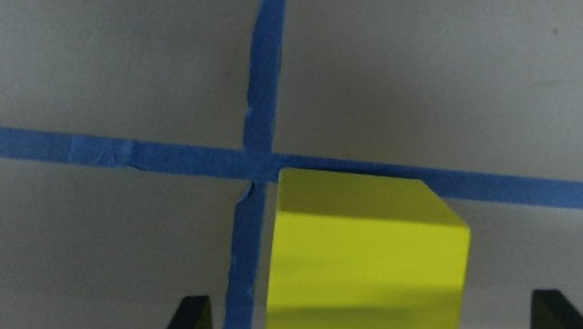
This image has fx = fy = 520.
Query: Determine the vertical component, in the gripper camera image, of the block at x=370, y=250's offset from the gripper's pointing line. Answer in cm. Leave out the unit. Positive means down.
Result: -2.7
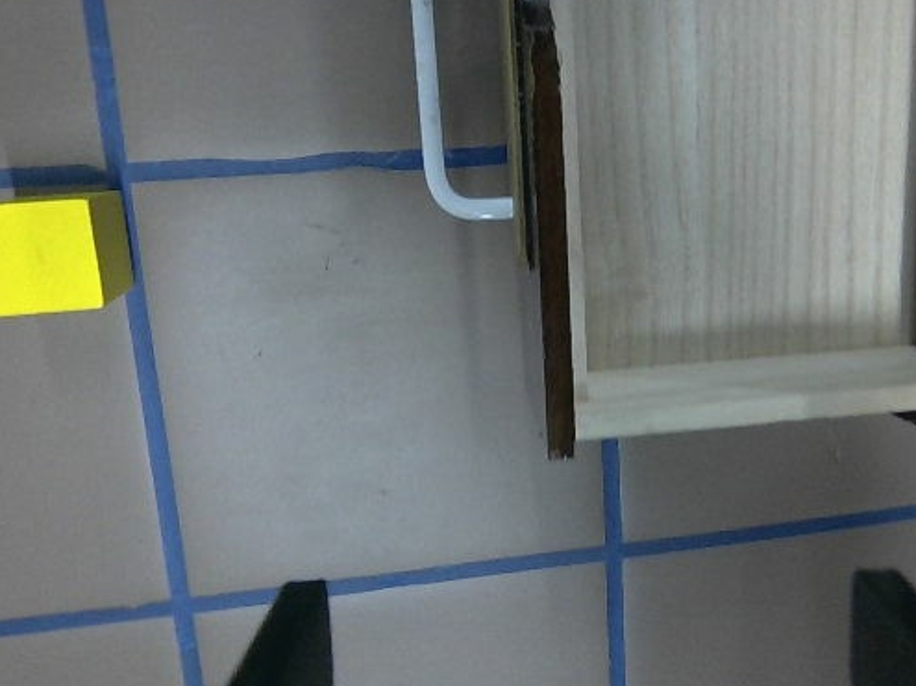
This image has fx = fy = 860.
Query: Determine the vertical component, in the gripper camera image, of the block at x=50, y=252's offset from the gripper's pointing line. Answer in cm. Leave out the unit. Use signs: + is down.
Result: -4.9
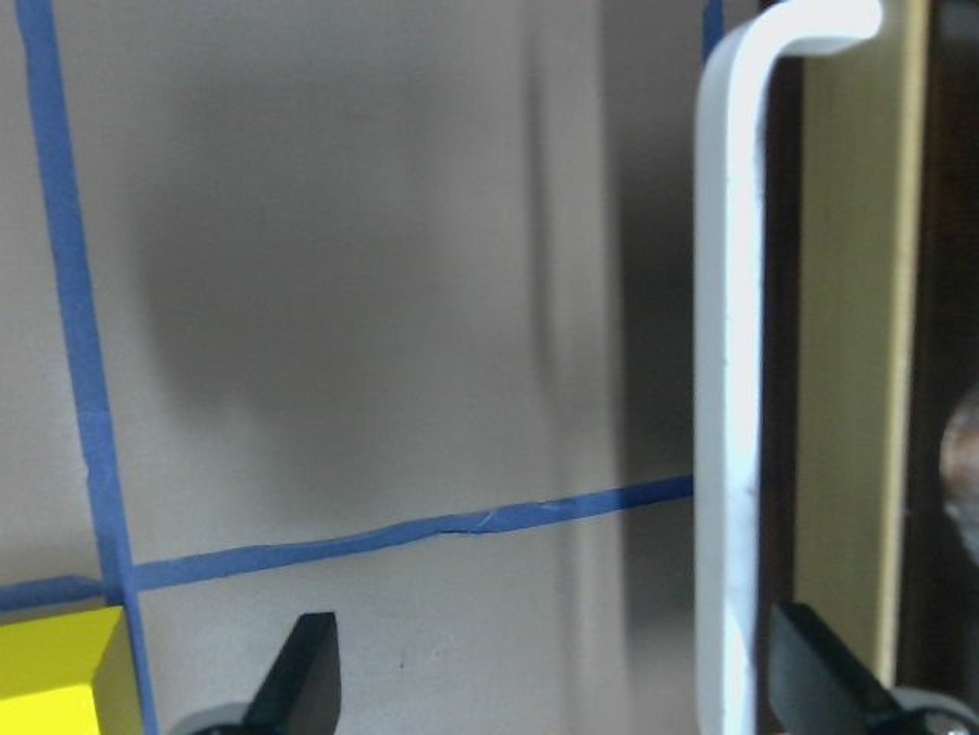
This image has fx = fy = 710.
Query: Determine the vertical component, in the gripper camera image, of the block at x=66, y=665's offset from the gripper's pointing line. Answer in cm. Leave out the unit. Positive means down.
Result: 3.8
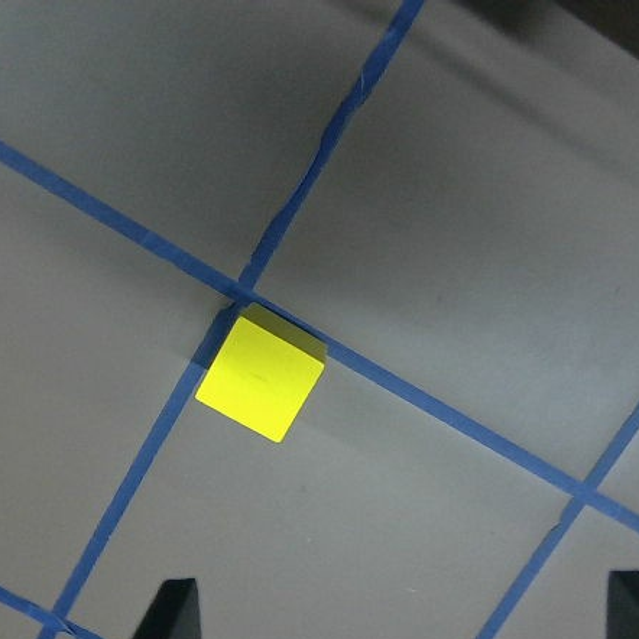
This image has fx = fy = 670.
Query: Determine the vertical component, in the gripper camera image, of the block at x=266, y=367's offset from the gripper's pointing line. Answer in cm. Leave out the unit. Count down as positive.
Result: -2.8
